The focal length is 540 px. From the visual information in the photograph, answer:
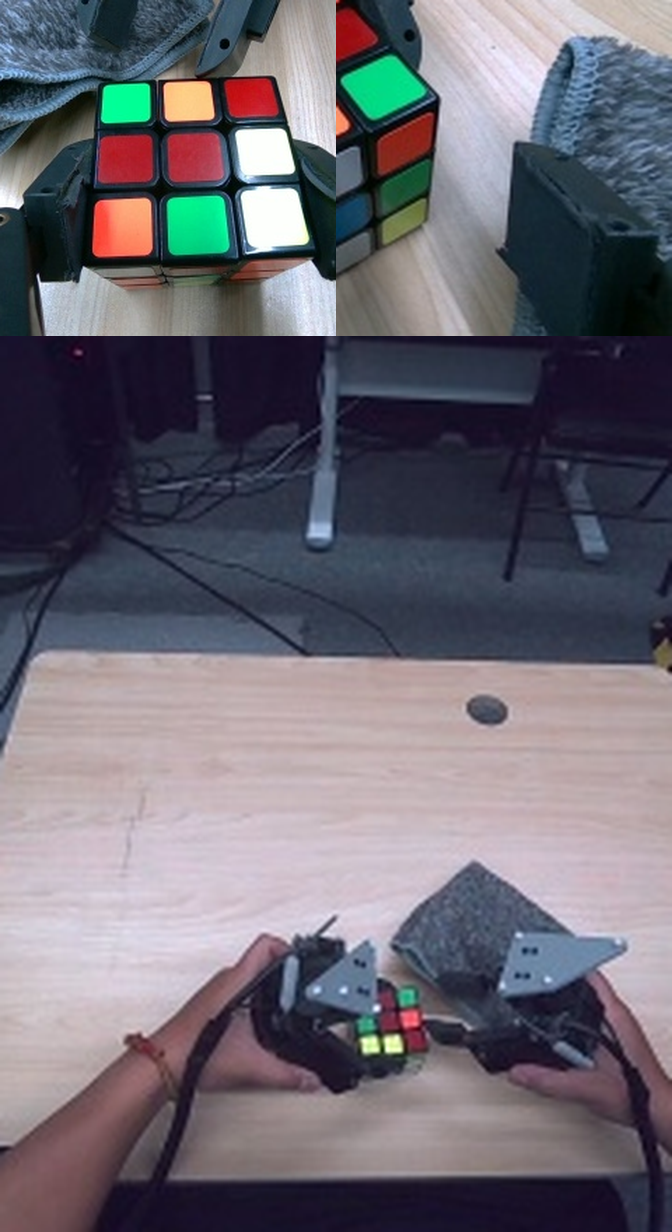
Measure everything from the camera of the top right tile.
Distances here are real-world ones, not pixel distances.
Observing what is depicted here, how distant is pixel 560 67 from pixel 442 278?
6.6 cm

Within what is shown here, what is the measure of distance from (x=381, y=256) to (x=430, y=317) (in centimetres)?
2.2

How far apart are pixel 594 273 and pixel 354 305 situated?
0.281 feet

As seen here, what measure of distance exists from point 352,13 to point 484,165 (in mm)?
70

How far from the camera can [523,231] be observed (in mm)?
101

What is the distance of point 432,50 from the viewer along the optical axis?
0.202 meters

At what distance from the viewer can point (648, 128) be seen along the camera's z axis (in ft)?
0.440

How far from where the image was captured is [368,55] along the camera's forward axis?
0.120m

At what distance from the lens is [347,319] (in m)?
0.140

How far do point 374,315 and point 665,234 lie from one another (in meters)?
0.075

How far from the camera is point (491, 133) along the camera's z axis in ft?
0.605

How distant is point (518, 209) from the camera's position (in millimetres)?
102

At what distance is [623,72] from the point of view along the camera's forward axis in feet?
0.429

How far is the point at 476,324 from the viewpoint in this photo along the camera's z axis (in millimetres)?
147

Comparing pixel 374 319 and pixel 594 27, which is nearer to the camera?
pixel 374 319

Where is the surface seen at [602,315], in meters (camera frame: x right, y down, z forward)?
(0.013, 0.020, 0.081)

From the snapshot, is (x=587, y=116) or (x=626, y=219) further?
(x=587, y=116)

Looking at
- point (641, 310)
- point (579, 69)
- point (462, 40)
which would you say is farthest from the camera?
point (462, 40)

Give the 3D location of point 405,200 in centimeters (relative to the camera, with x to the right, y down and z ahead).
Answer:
(-2.6, 0.8, 14.0)

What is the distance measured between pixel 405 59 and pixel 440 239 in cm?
5.9

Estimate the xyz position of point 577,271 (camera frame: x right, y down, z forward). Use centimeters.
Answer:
(1.0, 1.5, 8.2)

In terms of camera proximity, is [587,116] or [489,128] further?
[489,128]

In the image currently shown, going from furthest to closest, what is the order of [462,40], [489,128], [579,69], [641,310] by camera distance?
1. [462,40]
2. [489,128]
3. [579,69]
4. [641,310]
